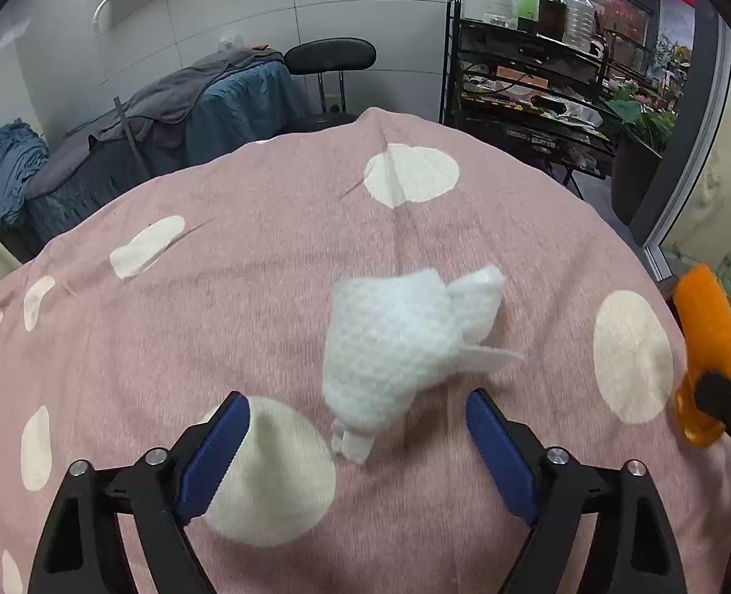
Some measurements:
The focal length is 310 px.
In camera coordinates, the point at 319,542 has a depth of 10.3 centimeters.
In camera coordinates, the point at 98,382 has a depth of 12.7 centimeters.
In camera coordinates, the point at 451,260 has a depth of 14.5 centimeters.
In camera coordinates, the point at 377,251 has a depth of 15.3 centimeters.
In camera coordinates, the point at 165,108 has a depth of 49.7 centimeters.
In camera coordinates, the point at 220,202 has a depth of 19.8 centimeters.
